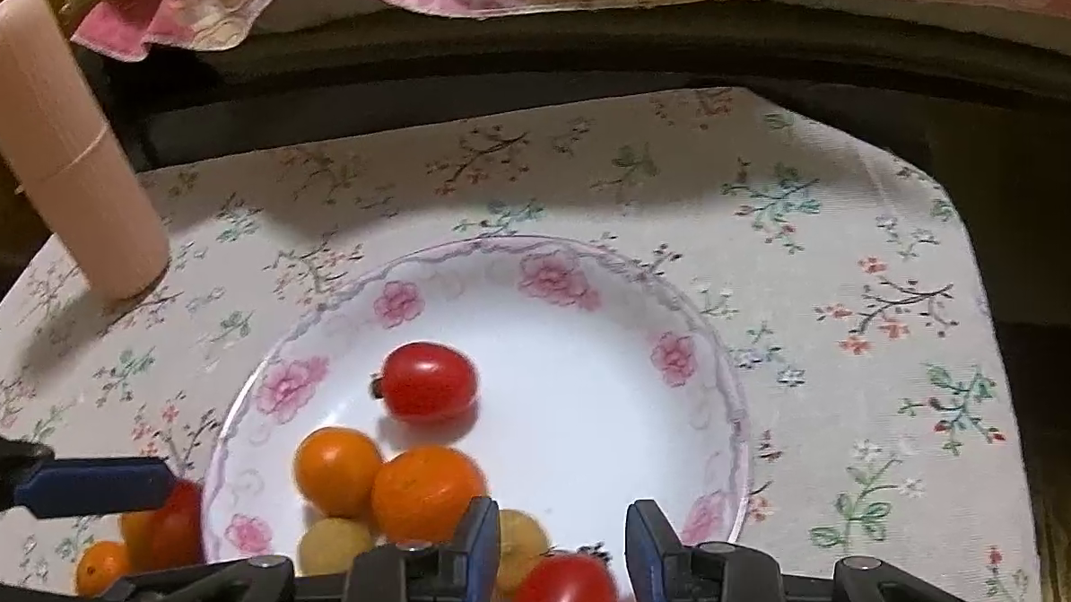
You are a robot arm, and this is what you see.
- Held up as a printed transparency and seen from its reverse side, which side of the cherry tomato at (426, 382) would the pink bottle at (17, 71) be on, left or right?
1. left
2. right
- 2
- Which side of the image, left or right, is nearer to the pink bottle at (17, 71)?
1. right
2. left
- 2
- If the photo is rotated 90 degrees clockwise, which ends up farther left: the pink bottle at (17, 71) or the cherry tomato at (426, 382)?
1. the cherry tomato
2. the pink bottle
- 1
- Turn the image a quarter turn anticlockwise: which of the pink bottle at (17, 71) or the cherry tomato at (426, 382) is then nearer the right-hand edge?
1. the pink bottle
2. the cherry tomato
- 2
